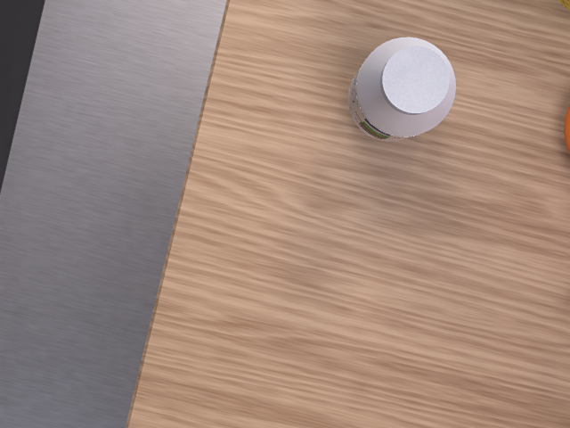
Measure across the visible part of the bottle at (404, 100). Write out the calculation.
Real span ~ 4.6 cm
Endpoints: (382, 44), (418, 134)
Span in the image = sqrt((418 - 382)**2 + (134 - 44)**2) = 97 px
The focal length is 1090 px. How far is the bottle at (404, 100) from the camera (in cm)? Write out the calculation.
Depth = focal length * real span / span in the image = 1090 * 4.6 / 97 = 51.7 cm
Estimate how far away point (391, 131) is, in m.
0.52
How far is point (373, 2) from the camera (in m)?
0.60
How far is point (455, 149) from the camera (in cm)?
60.8
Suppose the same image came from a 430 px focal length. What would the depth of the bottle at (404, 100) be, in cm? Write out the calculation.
Depth = focal length * real span / span in the image = 430 * 4.6 / 97 = 20.4 cm
